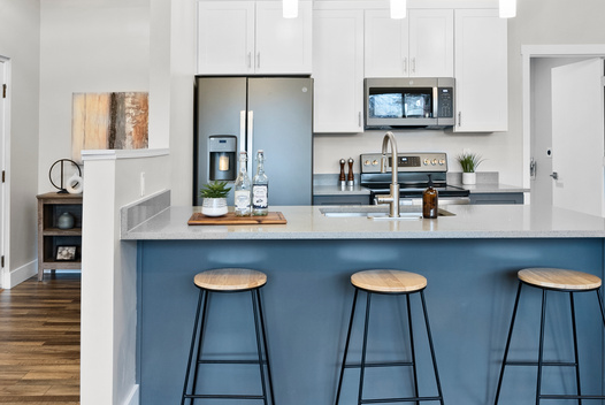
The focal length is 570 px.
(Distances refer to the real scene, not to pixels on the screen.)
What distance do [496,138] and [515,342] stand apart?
2703 mm

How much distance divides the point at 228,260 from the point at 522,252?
135cm

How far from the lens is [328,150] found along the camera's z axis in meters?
4.93

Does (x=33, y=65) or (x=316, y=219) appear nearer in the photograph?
(x=316, y=219)

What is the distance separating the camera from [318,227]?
245 cm

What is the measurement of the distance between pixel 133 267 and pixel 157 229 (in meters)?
0.26

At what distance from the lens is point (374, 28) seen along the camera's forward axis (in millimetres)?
4559

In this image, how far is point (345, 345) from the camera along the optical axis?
2.55 m

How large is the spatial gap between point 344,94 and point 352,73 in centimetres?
19

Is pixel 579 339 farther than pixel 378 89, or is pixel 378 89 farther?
pixel 378 89

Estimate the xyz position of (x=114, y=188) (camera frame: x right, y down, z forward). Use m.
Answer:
(-0.73, -0.06, 2.22)

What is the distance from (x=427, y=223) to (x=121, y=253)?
1312mm

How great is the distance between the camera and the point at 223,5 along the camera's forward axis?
4309mm

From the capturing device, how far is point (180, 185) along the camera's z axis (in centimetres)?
371

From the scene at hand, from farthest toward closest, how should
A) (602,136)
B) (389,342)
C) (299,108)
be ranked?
1. (602,136)
2. (299,108)
3. (389,342)

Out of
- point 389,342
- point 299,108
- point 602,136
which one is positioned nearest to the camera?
point 389,342

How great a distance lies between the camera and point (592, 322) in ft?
8.63

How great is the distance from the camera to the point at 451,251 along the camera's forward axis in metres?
2.60

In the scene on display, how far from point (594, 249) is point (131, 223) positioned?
2.08 m

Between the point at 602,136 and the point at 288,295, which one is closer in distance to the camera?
the point at 288,295

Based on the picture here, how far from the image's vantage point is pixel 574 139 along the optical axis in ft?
18.0

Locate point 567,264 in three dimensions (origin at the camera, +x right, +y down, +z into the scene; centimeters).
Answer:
(122, 28, 262)

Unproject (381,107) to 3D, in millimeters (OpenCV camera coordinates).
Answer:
(641, -777, 4569)
